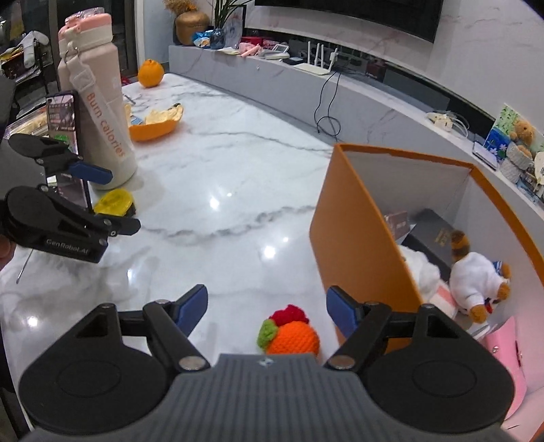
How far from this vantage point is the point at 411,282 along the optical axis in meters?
0.116

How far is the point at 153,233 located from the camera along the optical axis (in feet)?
0.884

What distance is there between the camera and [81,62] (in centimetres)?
17.0

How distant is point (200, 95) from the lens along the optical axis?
569 mm

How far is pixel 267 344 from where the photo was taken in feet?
0.580

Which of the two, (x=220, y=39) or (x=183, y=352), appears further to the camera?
(x=220, y=39)

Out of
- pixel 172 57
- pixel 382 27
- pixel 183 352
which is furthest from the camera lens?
pixel 172 57

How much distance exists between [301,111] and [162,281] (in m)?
1.387

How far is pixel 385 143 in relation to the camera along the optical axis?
3.653 feet

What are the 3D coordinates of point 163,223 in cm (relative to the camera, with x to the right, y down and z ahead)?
(-12.4, -0.7, 28.1)

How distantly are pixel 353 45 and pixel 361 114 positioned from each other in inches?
19.59

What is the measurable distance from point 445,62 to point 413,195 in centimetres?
120.1

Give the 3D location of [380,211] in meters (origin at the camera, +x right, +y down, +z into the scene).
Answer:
(0.134, -0.021, 0.283)

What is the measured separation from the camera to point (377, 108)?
1.042 meters

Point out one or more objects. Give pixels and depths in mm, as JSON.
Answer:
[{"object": "plush toy", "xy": [476, 275], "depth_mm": 154}, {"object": "whole orange", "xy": [150, 73], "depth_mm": 578}, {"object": "crocheted orange-and-red ball", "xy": [291, 332], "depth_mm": 174}, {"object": "box", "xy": [360, 238], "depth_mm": 171}]

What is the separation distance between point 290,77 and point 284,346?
1.479 meters

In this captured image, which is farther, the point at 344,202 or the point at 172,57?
the point at 172,57

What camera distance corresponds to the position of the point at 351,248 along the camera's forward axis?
185mm
